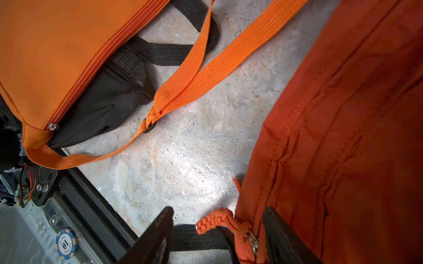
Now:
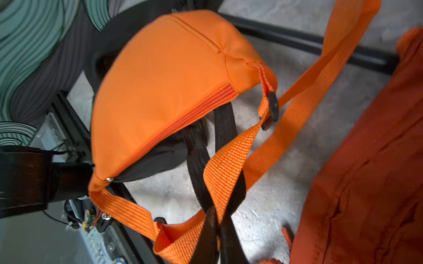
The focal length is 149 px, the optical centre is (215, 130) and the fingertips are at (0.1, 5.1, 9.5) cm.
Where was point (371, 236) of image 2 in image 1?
[316, 175]
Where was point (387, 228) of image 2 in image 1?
[332, 165]
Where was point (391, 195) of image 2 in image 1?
[340, 129]
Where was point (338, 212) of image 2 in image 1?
[287, 152]
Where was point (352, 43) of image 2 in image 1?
out of view
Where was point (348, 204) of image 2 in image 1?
[297, 144]
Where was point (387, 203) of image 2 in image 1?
[335, 138]
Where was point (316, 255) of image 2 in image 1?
[260, 196]
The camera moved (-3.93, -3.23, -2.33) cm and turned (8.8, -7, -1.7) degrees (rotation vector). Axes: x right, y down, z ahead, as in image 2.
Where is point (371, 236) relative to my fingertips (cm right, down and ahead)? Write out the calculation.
In image 1: (316, 175)
Lens distortion: small, but non-square pixels can throw off triangulation
Estimated depth ≈ 13.4 cm
Right of the camera ≈ 14.1 cm
Down from the camera ≈ 9.0 cm
From the fingertips = (right, down, depth) - fingertips = (14.1, 9.0, 13.4) - (0.1, 5.1, 9.5) = (14.0, 3.9, 3.9) cm
Is that point where the fingertips would close? no
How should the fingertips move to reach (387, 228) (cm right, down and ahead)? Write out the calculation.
In image 1: (332, 165)
Lens distortion: small, but non-square pixels can throw off triangulation
Estimated depth ≈ 13.0 cm
Right of the camera ≈ 15.1 cm
Down from the camera ≈ 8.1 cm
From the fingertips = (right, down, depth) - fingertips = (15.1, 8.1, 13.0) - (0.1, 5.1, 9.5) = (15.0, 3.0, 3.5) cm
Is that point where the fingertips would close? no
